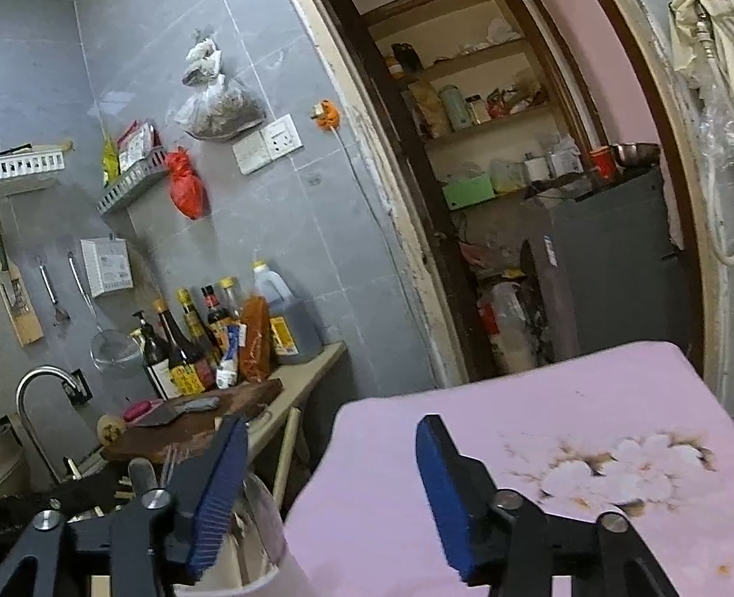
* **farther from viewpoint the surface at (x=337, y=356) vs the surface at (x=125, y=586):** the surface at (x=337, y=356)
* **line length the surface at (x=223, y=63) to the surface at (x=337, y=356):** 79 cm
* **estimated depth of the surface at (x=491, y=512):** 7 cm
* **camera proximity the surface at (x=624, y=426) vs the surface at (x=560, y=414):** the surface at (x=624, y=426)
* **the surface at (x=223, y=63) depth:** 80 cm
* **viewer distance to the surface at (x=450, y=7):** 169 cm
